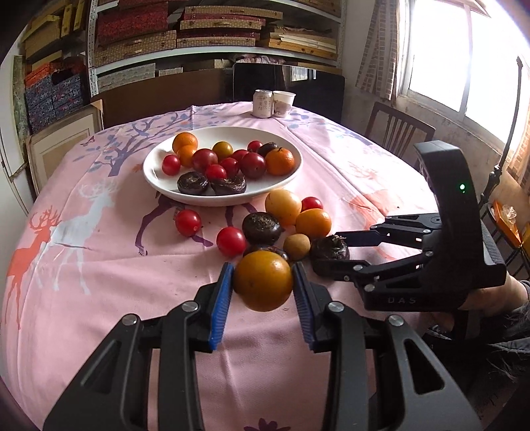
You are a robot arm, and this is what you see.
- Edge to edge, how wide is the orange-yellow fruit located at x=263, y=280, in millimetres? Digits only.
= 33
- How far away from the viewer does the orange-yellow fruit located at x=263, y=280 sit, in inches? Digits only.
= 4.1
